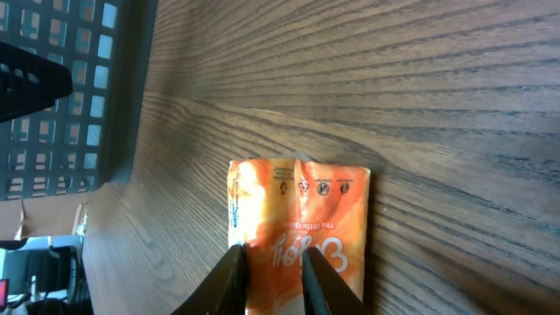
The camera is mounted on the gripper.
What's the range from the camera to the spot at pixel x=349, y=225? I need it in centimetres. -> approx. 10.5 cm
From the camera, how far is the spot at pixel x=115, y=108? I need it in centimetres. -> approx. 36.7 cm
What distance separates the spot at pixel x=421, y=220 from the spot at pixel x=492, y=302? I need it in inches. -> approx. 1.2 in
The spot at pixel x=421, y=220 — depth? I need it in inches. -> approx. 4.0 in
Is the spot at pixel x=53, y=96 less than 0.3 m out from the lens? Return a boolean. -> true
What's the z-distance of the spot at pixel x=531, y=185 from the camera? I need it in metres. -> approx. 0.081 m
